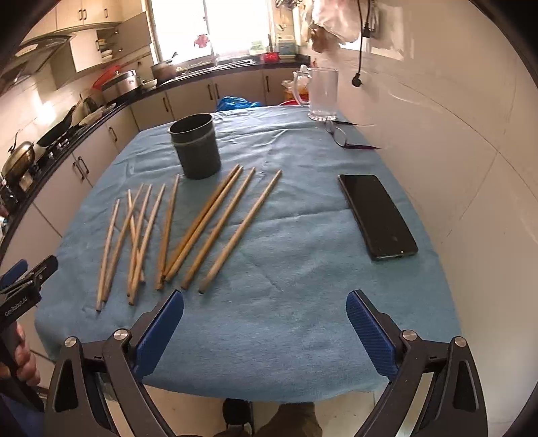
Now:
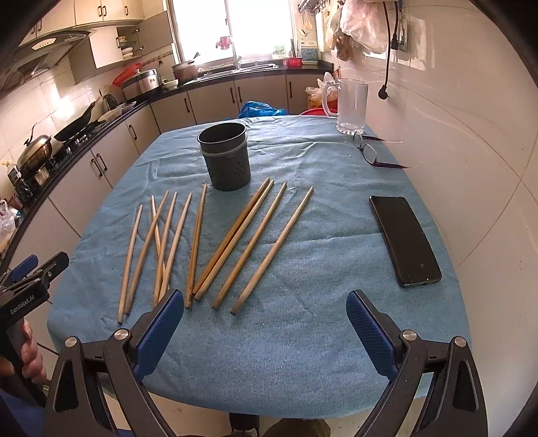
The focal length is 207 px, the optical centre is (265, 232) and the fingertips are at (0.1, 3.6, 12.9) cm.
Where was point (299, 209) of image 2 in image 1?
[267, 191]
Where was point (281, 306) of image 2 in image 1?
[248, 283]
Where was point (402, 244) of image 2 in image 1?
[373, 219]
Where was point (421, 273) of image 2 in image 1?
[395, 246]
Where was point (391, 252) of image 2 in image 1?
[362, 227]
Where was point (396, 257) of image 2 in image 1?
[367, 232]
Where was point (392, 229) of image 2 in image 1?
[362, 205]
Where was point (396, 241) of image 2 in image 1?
[366, 217]
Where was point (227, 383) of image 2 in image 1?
[195, 362]
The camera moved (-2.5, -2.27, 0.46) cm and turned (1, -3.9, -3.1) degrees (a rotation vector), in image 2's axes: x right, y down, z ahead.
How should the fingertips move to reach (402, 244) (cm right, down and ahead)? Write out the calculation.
Match in image 1: (373, 219)
Lens distortion: too large to triangulate
Estimated depth ~ 24.2 cm
Right of the camera ~ 19.2 cm
Down from the camera ~ 1.7 cm
From the fingertips = (right, down, depth) - fingertips = (19.2, 1.7, 24.2) - (0.1, 3.6, 12.9) = (19.1, -1.9, 11.3) cm
Would closing now pinch that exact spot? no
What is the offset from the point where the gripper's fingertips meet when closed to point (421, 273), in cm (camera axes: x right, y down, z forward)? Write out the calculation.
Match in image 1: (395, 246)
Lens distortion: too large to triangulate
Estimated depth ~ 20.9 cm
Right of the camera ~ 20.4 cm
Down from the camera ~ 5.3 cm
From the fingertips = (right, down, depth) - fingertips = (20.4, 5.3, 20.9) - (0.1, 3.6, 12.9) = (20.3, 1.7, 8.0) cm
Would closing now pinch that exact spot? no
